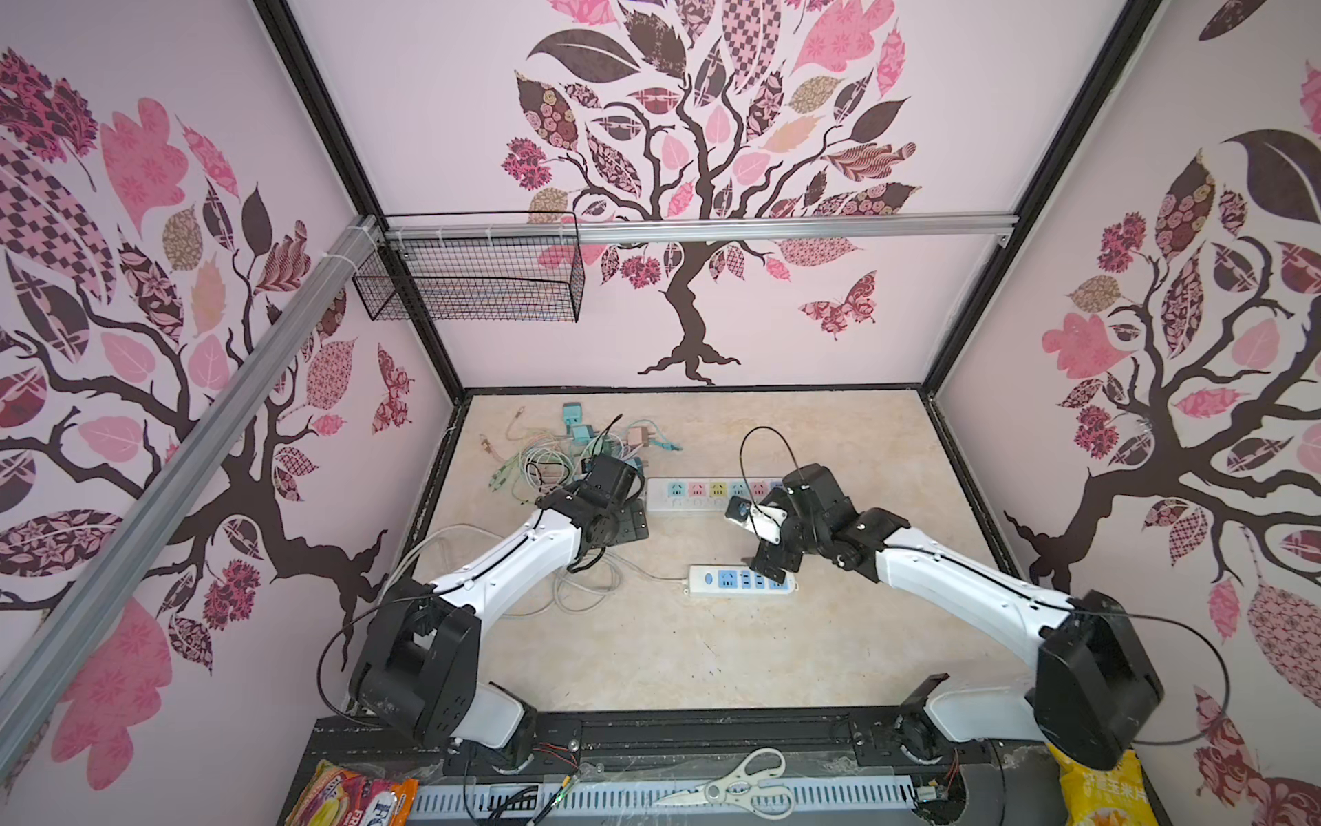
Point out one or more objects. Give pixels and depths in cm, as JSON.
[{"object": "red yellow snack packet", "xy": [335, 794], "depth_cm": 69.2}, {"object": "black wire basket", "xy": [519, 266], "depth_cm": 96.8}, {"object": "white handled scissors", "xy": [754, 783], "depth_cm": 71.9}, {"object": "aluminium frame bar", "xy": [252, 383], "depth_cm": 63.4}, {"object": "white slotted cable duct", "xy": [873, 800], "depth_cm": 71.1}, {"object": "black mounting rail", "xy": [812, 743], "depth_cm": 76.6}]
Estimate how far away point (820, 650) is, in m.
0.845
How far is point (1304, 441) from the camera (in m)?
0.538
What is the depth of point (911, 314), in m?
1.160
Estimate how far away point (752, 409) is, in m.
1.188
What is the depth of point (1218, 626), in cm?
62.6
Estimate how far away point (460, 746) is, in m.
0.747
